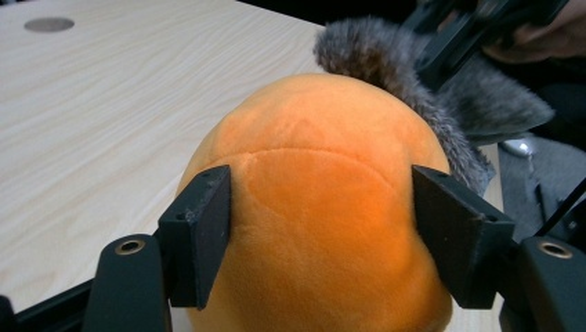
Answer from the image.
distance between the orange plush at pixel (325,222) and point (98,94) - 0.276 m
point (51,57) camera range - 0.307 m
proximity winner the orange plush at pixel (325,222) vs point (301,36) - the orange plush at pixel (325,222)
